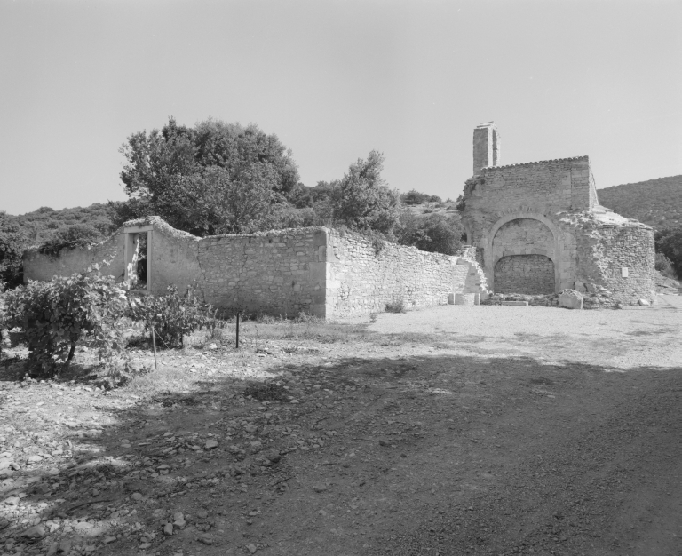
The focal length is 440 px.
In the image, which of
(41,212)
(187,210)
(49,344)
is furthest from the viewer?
(41,212)

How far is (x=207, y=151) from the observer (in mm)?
25344

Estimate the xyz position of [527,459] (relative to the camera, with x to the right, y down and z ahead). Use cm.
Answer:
(146, 141, 340)

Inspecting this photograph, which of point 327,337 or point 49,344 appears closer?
point 49,344

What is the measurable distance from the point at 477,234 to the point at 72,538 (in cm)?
2411

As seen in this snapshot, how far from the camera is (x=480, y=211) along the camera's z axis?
24.4 meters

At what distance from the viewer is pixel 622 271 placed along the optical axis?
60.6 ft

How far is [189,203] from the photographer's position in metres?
19.2

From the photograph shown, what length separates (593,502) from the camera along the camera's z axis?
9.11 feet

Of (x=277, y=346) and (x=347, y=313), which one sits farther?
(x=347, y=313)

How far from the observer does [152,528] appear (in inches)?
96.7

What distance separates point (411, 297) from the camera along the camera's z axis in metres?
15.5

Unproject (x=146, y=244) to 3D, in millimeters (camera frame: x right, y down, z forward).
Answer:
(-6585, -1130, 14820)

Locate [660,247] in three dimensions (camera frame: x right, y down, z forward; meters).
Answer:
(31.53, -3.03, 43.12)

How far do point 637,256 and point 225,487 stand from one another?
20.9 meters

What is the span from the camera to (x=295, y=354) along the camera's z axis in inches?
274

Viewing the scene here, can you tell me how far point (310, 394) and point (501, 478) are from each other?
7.82ft

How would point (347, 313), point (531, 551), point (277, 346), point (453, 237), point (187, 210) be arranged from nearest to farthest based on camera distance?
point (531, 551), point (277, 346), point (347, 313), point (187, 210), point (453, 237)

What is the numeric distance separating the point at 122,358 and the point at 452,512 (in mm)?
4196

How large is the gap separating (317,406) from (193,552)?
2366 mm

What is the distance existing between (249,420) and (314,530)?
5.82 ft

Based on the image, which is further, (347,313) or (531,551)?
(347,313)

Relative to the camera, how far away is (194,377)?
551 cm
